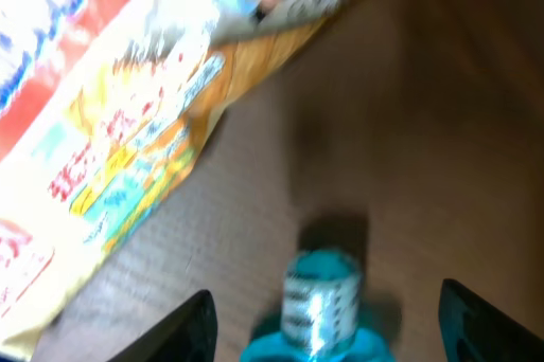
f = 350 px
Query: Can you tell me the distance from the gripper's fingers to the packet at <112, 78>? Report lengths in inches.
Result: I'd put it at 3.3in.
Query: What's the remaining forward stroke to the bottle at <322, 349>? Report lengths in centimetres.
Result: Something like 2.5cm.
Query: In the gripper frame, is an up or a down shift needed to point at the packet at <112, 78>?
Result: It's up.
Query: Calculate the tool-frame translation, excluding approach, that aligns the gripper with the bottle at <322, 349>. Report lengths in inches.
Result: You'd move 0.1in to the right and 1.7in down.
